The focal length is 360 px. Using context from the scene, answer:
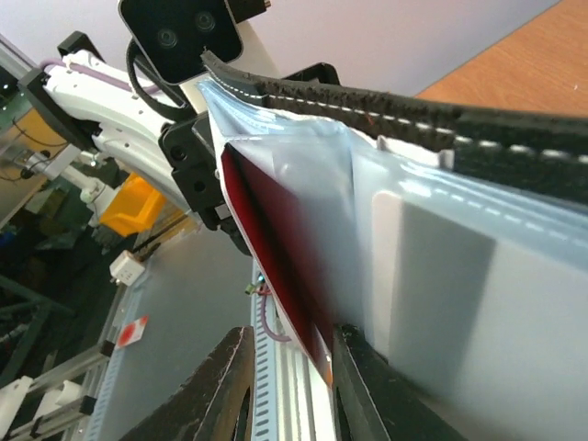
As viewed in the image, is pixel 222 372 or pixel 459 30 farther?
pixel 459 30

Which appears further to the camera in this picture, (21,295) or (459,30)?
(21,295)

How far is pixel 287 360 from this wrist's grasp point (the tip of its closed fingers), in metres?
0.392

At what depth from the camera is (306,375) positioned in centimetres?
43.0

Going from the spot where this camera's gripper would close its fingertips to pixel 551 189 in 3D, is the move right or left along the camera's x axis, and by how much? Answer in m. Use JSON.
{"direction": "right", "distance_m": 0.031}

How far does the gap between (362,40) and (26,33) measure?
58.2 centimetres

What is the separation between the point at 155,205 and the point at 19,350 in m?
3.112

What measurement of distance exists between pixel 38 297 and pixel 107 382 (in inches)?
134.04

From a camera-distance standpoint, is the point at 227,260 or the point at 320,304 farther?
the point at 227,260

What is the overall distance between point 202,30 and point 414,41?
24.29 inches

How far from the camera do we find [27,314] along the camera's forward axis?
10.768ft

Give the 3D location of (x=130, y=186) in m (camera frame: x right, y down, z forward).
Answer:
(-0.436, -0.083, 0.972)

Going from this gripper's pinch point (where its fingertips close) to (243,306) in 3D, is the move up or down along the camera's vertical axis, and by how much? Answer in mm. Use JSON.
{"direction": "down", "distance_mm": 108}

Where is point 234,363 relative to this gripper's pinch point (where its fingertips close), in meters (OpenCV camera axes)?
(-0.012, -0.004, -0.022)

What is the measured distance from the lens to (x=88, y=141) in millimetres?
449

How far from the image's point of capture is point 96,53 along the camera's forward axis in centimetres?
41.4

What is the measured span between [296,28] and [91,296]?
3494 millimetres

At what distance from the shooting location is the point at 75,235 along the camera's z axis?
15.301 ft

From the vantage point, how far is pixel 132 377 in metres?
0.645

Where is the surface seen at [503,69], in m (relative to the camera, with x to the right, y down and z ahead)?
(0.328, -0.229, 0.552)

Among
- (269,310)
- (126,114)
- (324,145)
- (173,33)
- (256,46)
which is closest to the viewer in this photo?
(324,145)

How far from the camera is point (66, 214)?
4.967m

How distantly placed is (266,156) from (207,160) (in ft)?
0.389

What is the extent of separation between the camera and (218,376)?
67mm

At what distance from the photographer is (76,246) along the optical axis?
472.7cm

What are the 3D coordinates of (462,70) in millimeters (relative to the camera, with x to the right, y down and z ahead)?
(294, -253, 615)

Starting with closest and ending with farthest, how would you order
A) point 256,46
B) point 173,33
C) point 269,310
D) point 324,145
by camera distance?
point 324,145 → point 173,33 → point 256,46 → point 269,310
